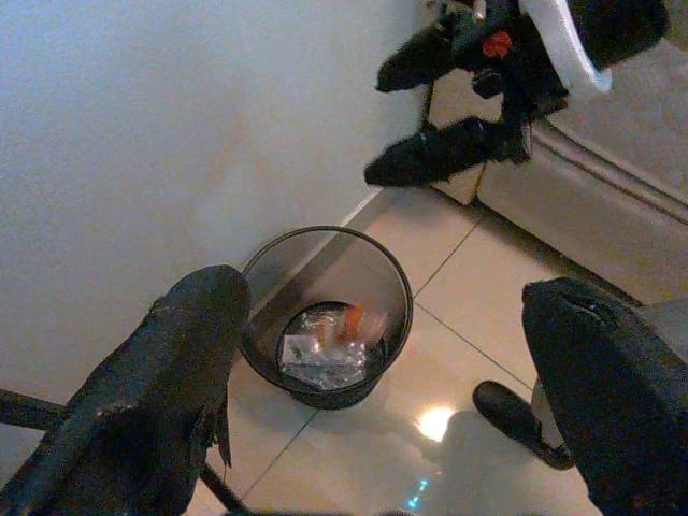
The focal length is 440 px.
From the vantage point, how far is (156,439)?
64 mm

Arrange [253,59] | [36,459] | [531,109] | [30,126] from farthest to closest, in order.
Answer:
1. [253,59]
2. [30,126]
3. [531,109]
4. [36,459]

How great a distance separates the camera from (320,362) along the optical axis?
2.475 feet

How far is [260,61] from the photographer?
1.481ft

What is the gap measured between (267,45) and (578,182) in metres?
0.560

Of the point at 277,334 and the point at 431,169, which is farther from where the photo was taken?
the point at 277,334

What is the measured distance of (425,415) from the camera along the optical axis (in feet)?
2.514

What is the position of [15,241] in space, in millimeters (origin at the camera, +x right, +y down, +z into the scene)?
(-263, -17, 349)

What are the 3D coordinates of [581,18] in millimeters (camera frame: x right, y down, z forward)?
(84, -88, 158)

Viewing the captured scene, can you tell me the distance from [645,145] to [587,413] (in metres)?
0.693

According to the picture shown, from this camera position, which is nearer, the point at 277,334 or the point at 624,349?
the point at 624,349

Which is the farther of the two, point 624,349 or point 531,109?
point 531,109

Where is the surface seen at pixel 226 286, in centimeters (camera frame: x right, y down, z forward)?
(-2.5, 0.5, 9.2)

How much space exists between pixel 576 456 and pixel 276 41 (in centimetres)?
47.1

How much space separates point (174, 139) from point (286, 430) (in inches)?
20.65

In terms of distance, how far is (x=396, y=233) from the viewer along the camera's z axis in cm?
93.0

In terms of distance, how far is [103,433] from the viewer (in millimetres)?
58

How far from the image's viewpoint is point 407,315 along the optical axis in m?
0.629

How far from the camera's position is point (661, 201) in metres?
0.669

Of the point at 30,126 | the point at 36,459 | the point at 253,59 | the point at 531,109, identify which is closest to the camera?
the point at 36,459

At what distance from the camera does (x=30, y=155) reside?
0.321 metres

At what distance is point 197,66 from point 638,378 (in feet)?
1.379

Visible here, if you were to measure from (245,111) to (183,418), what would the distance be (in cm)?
45.2
